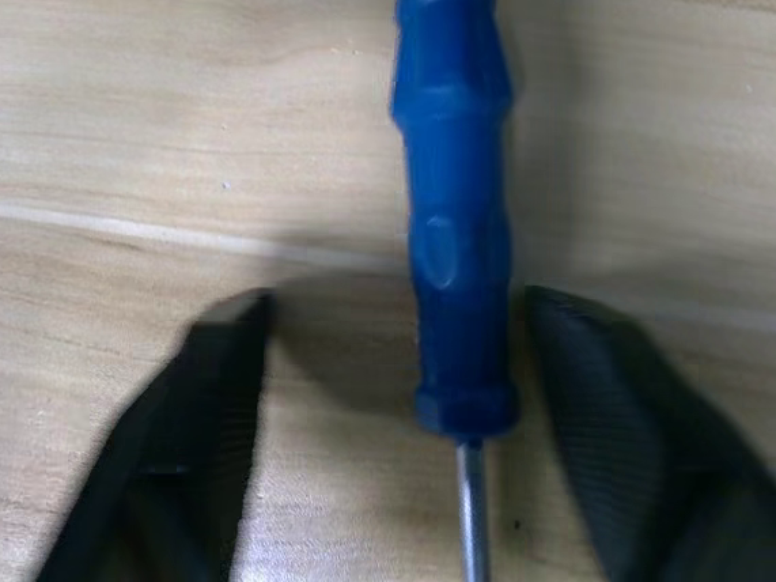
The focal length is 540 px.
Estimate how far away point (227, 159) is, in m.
0.11
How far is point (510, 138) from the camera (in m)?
0.10
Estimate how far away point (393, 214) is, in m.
0.11
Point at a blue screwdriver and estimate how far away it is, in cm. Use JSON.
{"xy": [451, 84], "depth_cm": 9.0}
